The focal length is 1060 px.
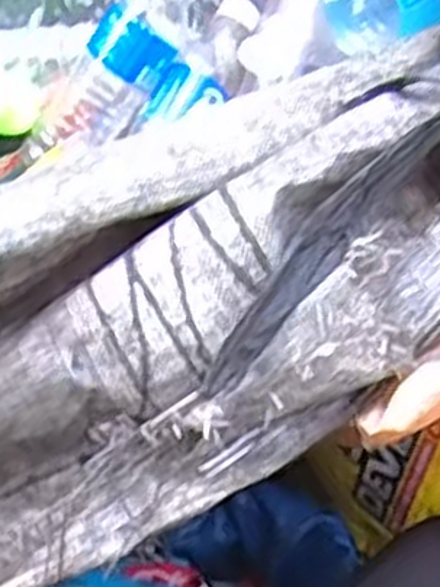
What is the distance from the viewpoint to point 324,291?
541mm

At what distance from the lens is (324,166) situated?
553mm

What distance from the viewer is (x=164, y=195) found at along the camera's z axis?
1.892 feet

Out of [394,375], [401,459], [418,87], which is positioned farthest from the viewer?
[401,459]

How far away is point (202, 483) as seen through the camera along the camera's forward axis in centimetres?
54.6

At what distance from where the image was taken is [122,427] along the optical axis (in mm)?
550

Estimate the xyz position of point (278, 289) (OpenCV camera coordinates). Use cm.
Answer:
(2.9, -0.2, 53.8)

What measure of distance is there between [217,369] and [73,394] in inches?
3.12

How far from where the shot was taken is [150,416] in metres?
0.551

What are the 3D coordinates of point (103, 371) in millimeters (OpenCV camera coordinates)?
(-61, 41, 548)

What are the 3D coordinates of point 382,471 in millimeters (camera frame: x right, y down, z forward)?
(111, 122, 734)

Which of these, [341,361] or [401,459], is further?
[401,459]

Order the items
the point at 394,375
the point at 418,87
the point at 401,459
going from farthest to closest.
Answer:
the point at 401,459
the point at 418,87
the point at 394,375

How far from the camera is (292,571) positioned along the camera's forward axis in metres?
0.784

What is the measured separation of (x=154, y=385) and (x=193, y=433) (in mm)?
32

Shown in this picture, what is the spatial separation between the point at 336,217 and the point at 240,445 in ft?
0.412

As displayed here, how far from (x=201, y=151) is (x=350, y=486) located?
0.976 ft

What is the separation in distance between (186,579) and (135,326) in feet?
0.998

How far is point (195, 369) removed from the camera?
54.6 centimetres

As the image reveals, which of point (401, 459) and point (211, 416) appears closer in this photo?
point (211, 416)

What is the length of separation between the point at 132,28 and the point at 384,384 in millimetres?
340

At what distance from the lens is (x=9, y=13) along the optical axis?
34.39 inches
